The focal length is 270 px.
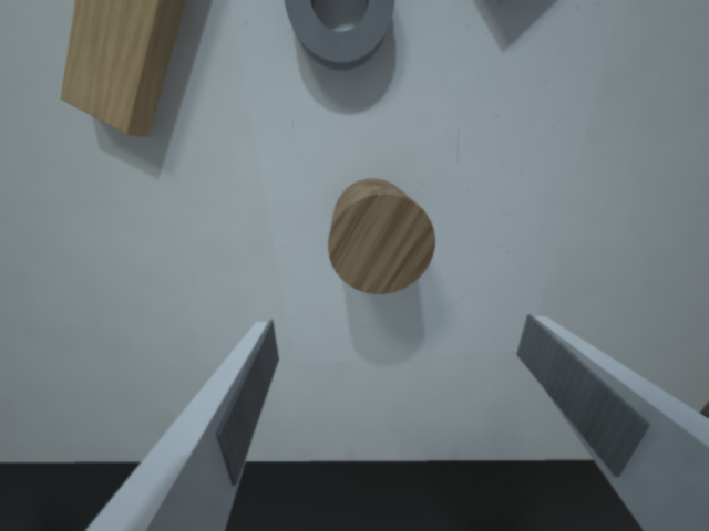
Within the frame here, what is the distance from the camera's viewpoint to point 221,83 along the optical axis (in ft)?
0.582

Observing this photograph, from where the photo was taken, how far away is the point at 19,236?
0.702 feet

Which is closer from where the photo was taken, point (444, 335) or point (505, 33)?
point (505, 33)

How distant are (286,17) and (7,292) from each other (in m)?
0.316

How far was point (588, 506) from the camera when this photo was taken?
1759 millimetres

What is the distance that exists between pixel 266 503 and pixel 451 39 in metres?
2.248

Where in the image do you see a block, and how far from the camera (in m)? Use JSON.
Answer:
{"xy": [120, 60], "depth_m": 0.154}

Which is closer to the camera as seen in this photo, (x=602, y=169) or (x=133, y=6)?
(x=133, y=6)

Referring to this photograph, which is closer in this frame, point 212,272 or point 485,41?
point 485,41

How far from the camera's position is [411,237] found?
0.151 meters

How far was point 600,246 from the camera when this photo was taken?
23.1cm

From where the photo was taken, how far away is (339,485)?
159.5cm

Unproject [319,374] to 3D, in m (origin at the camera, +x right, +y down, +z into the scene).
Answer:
(-0.036, 0.112, 0.280)

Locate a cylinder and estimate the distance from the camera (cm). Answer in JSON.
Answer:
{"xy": [379, 238], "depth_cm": 15.1}

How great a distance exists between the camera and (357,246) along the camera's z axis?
0.501ft

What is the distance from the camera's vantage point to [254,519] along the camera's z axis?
1718 millimetres

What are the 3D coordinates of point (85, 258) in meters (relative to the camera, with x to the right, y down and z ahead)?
(-0.219, -0.006, 0.223)

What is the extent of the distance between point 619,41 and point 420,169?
143mm

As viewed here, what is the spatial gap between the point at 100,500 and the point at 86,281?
2297 millimetres
